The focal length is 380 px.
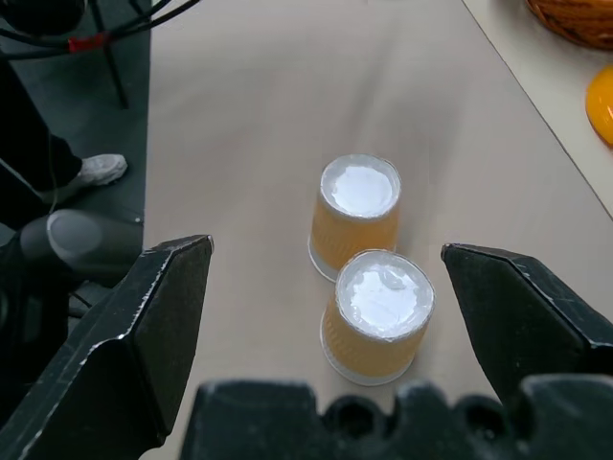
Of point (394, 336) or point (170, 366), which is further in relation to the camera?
point (394, 336)

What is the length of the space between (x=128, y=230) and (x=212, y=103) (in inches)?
8.36

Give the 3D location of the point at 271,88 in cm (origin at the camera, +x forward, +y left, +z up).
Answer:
(40.6, 3.1, 15.0)

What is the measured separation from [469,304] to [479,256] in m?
0.013

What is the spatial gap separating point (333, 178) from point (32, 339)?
32.7 cm

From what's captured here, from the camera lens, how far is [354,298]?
203 mm

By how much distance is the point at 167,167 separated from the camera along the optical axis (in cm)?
35.4

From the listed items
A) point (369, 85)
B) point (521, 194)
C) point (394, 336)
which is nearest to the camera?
point (394, 336)

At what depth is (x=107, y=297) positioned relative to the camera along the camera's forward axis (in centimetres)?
6.4

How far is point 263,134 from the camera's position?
0.372 metres

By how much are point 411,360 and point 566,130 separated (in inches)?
11.40

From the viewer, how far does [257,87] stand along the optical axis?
40.7cm

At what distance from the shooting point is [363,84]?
0.408 m

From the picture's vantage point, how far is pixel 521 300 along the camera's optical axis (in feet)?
0.232

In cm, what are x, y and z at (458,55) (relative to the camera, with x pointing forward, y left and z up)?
(43.1, -18.1, 19.8)

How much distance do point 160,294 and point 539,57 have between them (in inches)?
19.85

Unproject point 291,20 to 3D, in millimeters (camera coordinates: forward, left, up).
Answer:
(471, 11, 259)

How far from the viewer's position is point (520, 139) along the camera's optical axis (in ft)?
1.190

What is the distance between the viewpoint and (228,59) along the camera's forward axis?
43.2 cm

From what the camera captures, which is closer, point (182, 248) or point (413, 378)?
point (182, 248)

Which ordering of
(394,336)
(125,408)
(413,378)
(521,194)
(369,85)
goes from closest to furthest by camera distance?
(125,408) < (394,336) < (413,378) < (521,194) < (369,85)

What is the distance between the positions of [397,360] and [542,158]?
0.257 meters

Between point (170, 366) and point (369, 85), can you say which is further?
point (369, 85)
